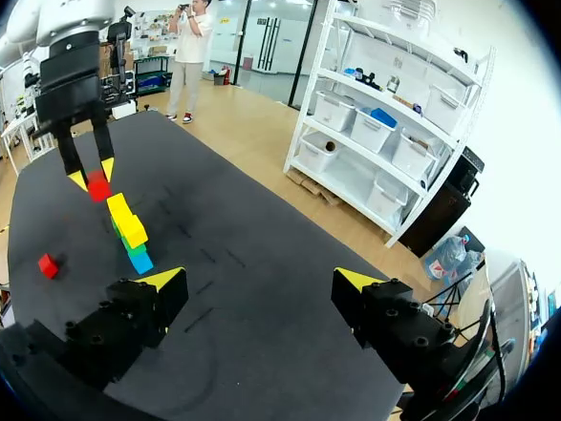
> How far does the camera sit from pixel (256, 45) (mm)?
about 2690 millimeters
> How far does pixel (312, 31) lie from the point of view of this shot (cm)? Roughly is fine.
about 211 centimeters
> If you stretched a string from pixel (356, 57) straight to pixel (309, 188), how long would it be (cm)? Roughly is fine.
about 123 centimeters
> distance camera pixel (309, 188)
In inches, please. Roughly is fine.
about 65 inches
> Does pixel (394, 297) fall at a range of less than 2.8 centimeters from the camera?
no
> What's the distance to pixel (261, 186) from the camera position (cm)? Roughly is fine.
about 47 centimeters
